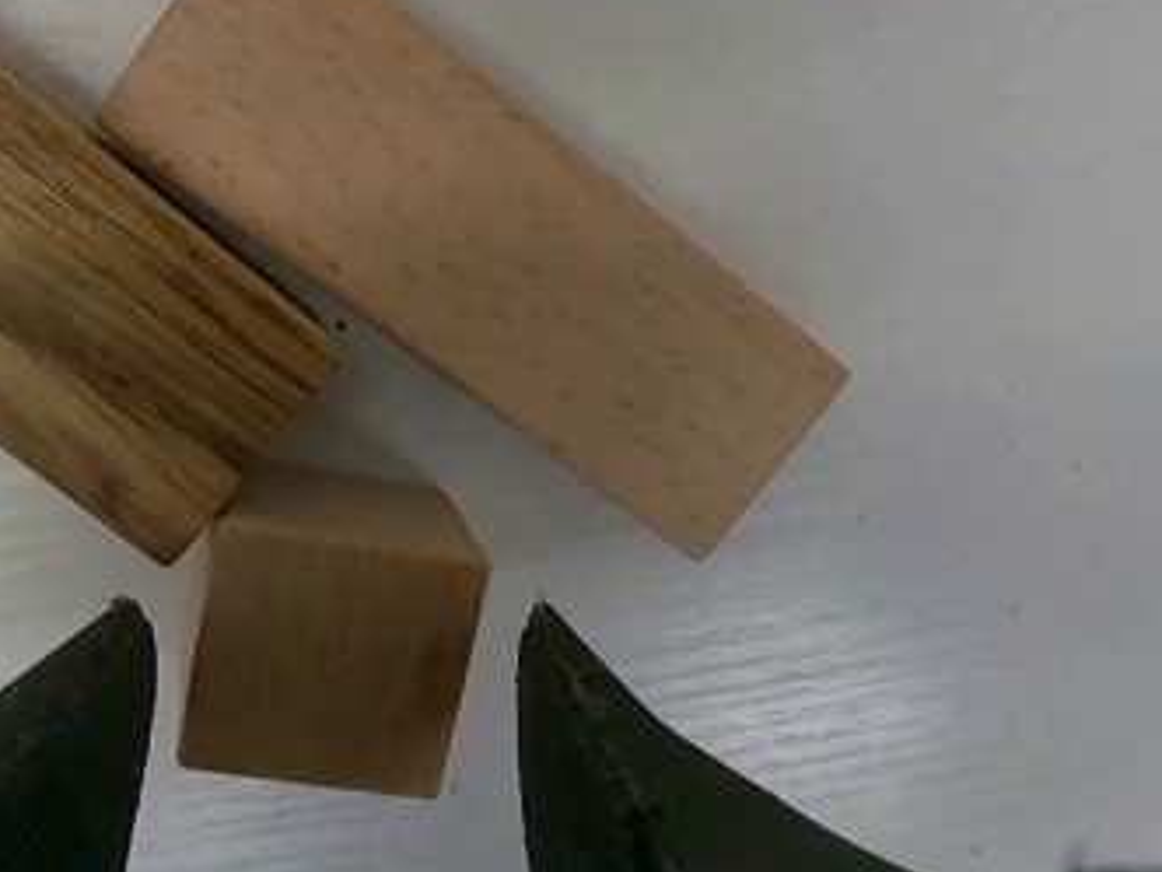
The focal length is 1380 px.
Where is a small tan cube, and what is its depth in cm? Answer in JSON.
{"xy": [330, 628], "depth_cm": 14.6}
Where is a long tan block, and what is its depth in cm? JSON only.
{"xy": [470, 225], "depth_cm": 15.6}
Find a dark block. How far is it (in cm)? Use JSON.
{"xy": [15, 264], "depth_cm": 13.8}
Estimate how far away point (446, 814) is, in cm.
18.9
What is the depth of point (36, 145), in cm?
13.5
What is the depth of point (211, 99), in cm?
14.9
